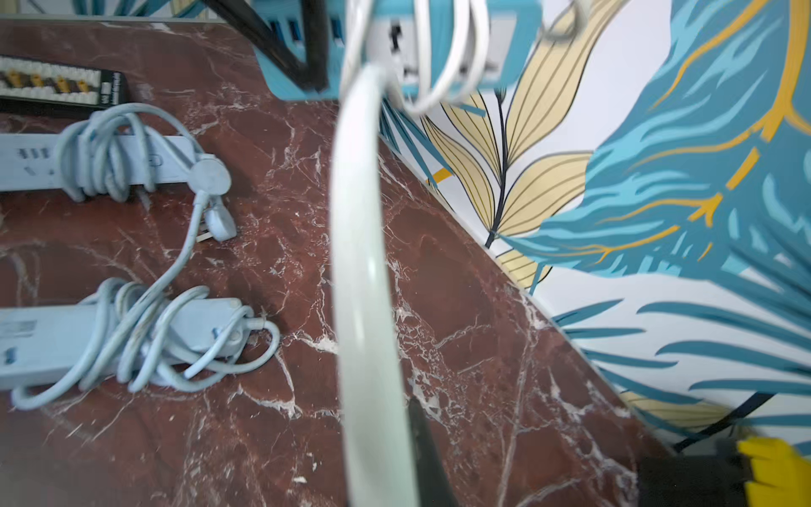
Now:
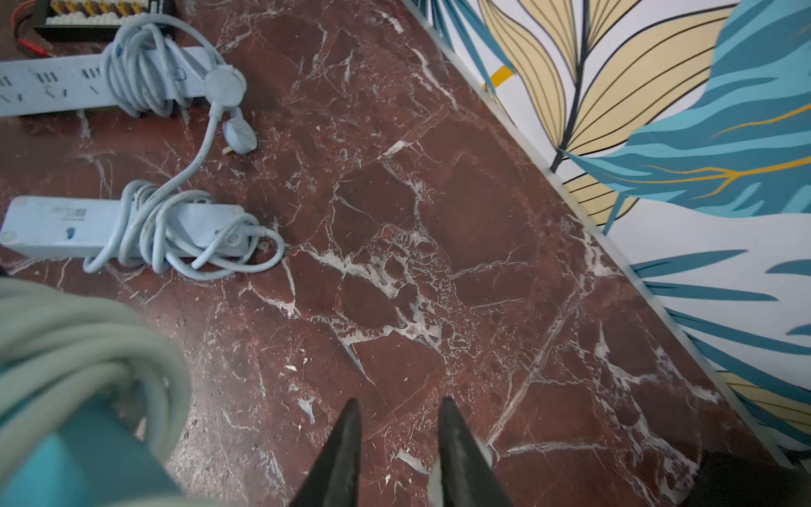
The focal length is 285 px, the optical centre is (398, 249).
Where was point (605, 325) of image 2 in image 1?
[552, 369]
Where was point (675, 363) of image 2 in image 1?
[600, 392]
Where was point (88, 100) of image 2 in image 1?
[16, 182]
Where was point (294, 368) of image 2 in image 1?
[303, 479]
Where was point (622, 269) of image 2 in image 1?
[550, 321]
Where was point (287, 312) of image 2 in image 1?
[287, 413]
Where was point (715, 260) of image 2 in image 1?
[606, 308]
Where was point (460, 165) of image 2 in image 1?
[424, 246]
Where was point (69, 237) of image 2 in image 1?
[8, 362]
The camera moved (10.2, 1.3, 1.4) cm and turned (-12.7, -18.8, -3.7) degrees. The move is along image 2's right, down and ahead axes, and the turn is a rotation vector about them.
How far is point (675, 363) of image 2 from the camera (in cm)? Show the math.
Match in image 1: (600, 392)
Lens distortion: small, but non-square pixels can throw off triangulation
Estimated depth ≈ 34.7 cm
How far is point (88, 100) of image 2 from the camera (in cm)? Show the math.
Match in image 1: (16, 182)
Lens distortion: small, but non-square pixels can throw off triangulation
Estimated depth ≈ 31.0 cm
